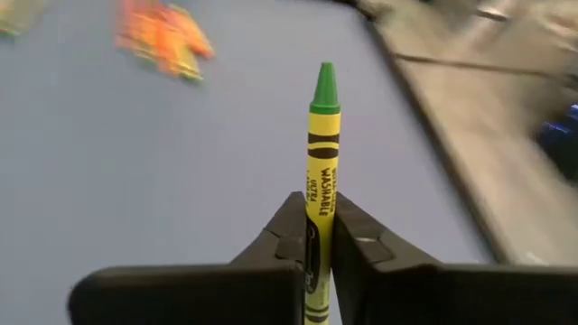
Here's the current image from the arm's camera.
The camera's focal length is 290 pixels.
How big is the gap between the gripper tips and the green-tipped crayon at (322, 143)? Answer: About 3.5 cm.
